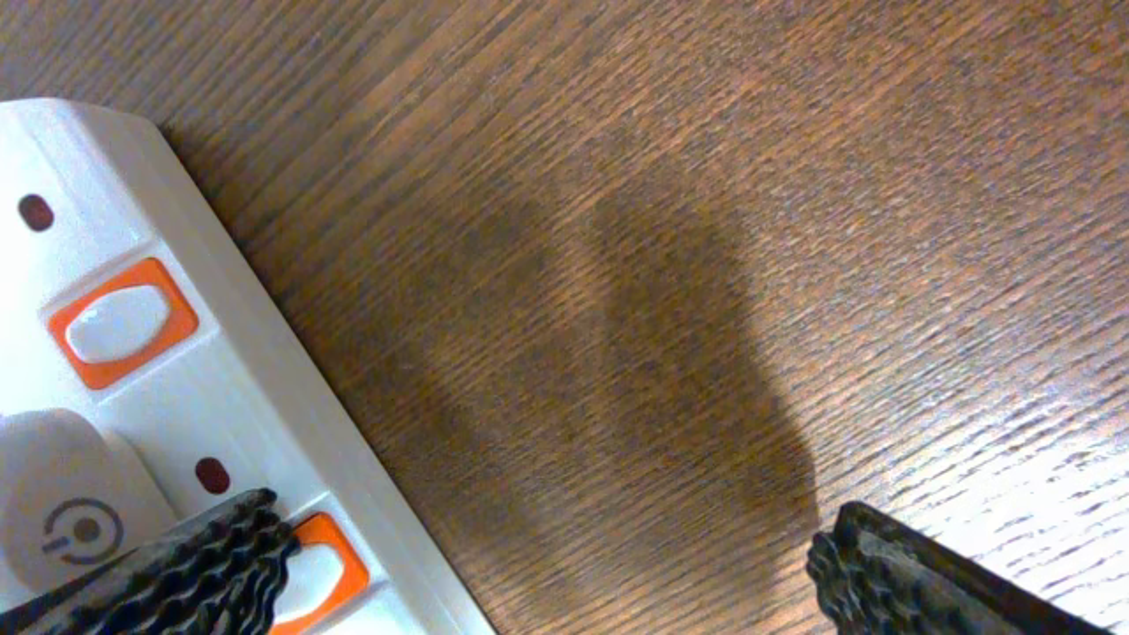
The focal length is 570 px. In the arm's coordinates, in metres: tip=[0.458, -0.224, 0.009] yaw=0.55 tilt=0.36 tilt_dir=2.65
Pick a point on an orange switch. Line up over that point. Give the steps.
Orange switch: pixel (131, 318)
Going straight down, the gripper lands at: (576, 480)
Offset right in the image ≈ -0.076 m
Offset up in the image ≈ 0.033 m
Image right, in the arm's axes = (cos(yaw), sin(yaw)) = (cos(0.55), sin(0.55)) = (0.853, 0.523)
Image up, in the arm's axes = (-sin(yaw), cos(yaw)) = (-0.523, 0.853)
Move = offset right × image right + offset up × image up = -0.076 × (0.853, 0.523) + 0.033 × (-0.523, 0.853) = (-0.082, -0.012) m
Target = tip + move = (0.458, -0.224) + (-0.082, -0.012) = (0.376, -0.236) m
Distance to move = √((-0.082)² + (-0.012)²) = 0.083 m
Already lined up (within 0.02 m)? 0.083 ≥ 0.02, so no
